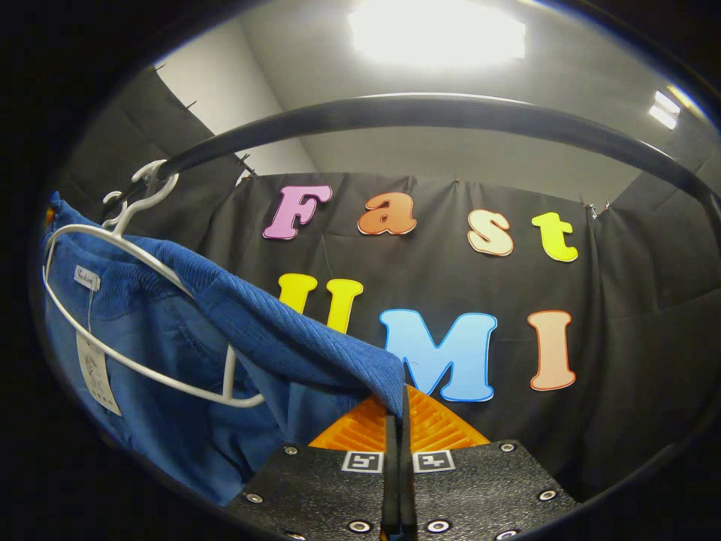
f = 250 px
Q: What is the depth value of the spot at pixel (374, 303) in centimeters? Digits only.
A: 71.8
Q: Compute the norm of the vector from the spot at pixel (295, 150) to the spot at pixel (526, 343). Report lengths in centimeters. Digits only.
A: 243.4
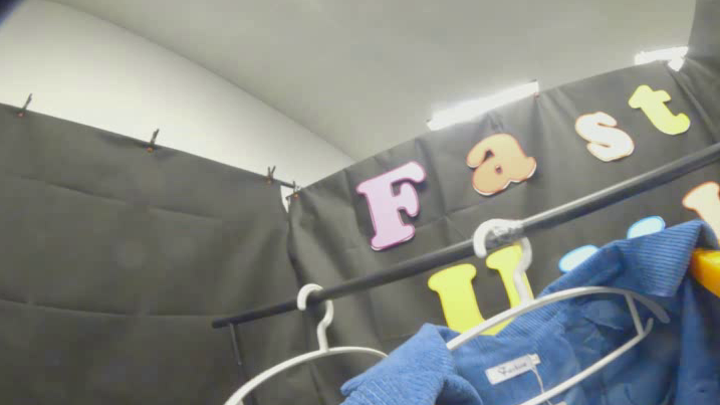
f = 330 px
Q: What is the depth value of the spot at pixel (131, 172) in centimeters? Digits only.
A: 92.9
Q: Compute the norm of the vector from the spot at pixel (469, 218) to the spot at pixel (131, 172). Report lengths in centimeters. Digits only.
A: 120.8
